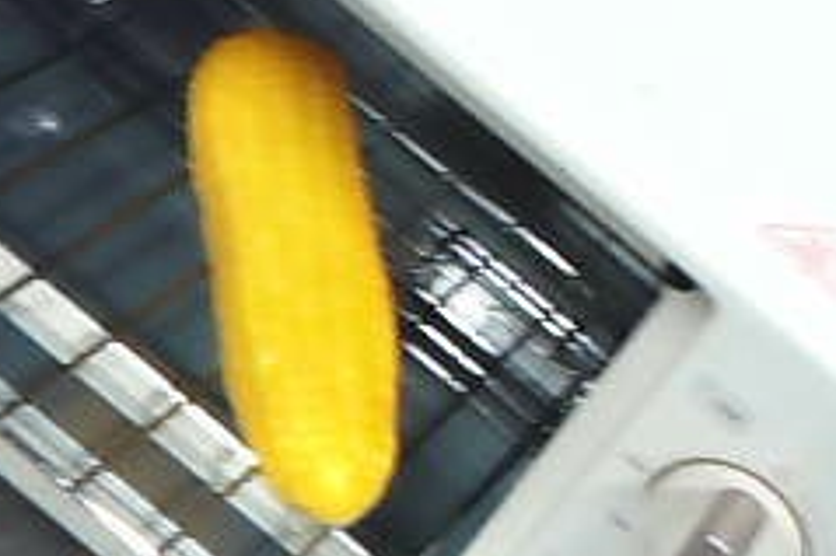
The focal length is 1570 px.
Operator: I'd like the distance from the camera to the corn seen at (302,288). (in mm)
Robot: 358
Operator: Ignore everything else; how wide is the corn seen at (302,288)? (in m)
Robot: 0.040
